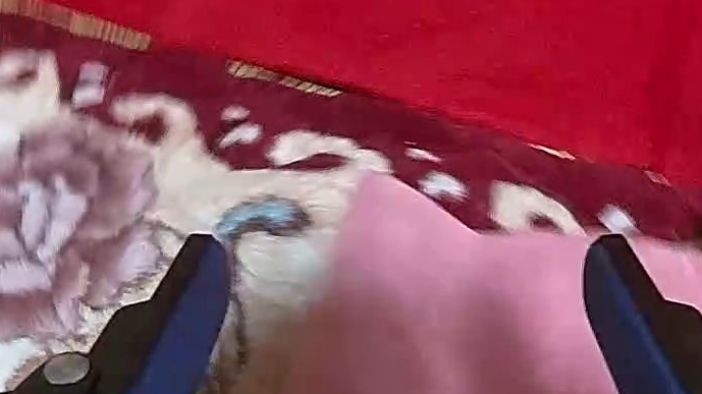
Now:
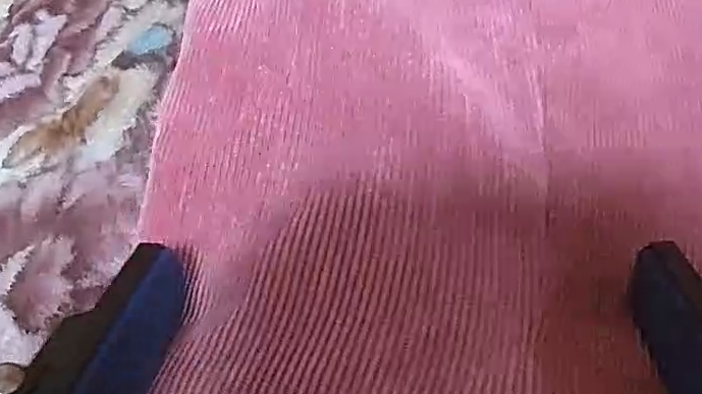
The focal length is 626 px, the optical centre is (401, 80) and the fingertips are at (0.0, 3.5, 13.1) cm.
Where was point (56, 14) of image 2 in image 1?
[75, 191]
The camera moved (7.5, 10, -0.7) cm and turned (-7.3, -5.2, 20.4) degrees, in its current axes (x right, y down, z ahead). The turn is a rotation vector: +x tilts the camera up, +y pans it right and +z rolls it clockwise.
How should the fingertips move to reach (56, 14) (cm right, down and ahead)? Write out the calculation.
Match in image 1: (75, 191)
Lens distortion: too large to triangulate
Depth: about 29.6 cm
Right of the camera: about -18.4 cm
Down from the camera: about -3.5 cm
From the fingertips = (right, down, depth) - fingertips = (-18.4, -3.5, 29.6) - (0.0, 3.5, 13.1) = (-18.4, -7.0, 16.5) cm
Is that point where the fingertips would close? no
